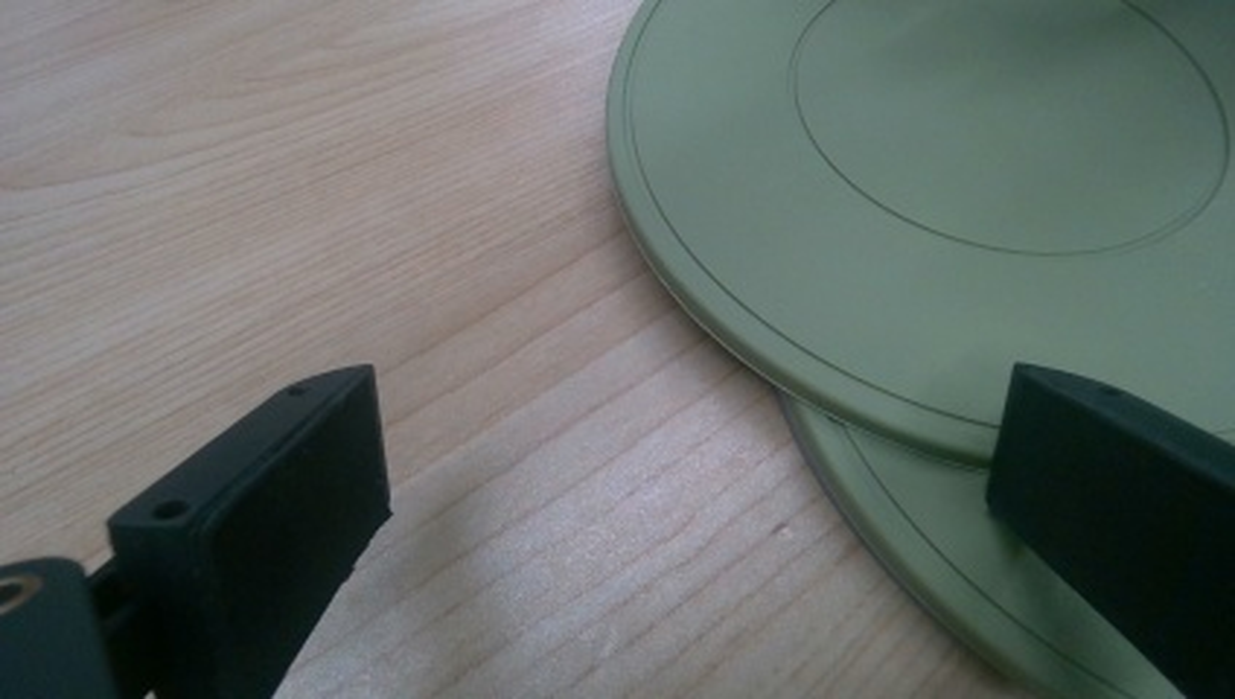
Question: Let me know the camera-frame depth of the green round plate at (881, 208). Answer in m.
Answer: 0.118m

